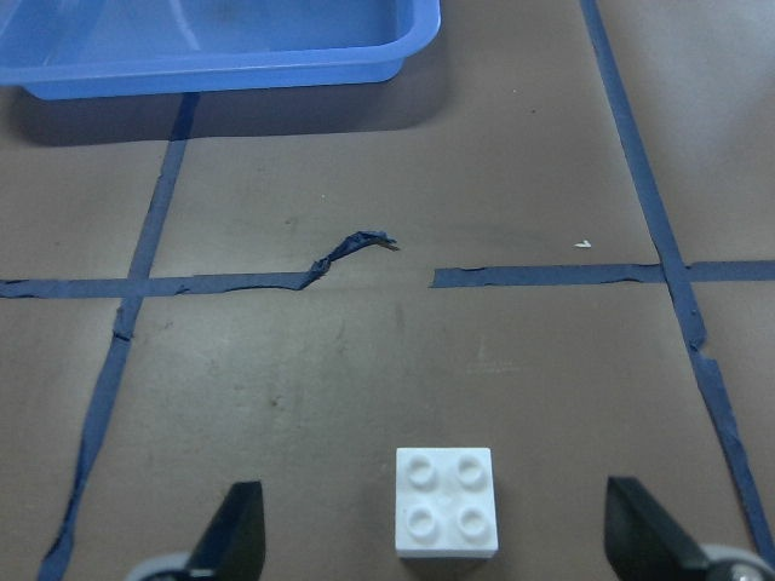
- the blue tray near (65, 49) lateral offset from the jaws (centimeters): left by 22
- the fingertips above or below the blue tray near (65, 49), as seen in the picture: below
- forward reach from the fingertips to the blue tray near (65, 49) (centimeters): 22
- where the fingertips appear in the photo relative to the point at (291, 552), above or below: above
